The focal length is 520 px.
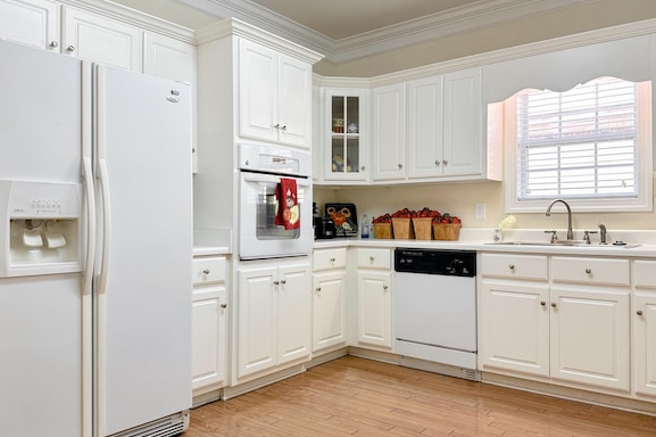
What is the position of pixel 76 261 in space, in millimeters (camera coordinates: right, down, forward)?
(-1044, 177, 2168)

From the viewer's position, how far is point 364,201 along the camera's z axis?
185 inches

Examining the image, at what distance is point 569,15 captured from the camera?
371 centimetres

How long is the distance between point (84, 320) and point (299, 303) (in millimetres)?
1586

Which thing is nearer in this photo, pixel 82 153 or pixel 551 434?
pixel 82 153

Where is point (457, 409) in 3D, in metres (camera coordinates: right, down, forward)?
(0.72, 1.06, 2.91)

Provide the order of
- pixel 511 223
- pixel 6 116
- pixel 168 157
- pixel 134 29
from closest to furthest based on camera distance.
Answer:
pixel 6 116 < pixel 168 157 < pixel 134 29 < pixel 511 223

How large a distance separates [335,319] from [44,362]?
217 centimetres

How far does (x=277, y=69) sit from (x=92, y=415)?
90.6 inches

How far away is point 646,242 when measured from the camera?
331cm

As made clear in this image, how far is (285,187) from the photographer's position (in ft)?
11.1

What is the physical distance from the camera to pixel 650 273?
2786 millimetres

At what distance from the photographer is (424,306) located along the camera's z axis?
3611mm

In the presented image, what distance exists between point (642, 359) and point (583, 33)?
77.7 inches

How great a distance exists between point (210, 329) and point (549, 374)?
200 cm

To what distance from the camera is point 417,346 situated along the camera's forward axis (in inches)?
143

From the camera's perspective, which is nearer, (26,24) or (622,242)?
(26,24)

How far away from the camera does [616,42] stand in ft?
10.4

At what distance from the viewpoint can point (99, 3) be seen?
9.20ft

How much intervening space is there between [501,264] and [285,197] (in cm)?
143

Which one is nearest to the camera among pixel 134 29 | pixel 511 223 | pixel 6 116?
pixel 6 116

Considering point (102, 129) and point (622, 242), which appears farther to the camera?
point (622, 242)

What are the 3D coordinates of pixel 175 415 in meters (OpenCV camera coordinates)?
(-0.75, 0.97, 2.56)
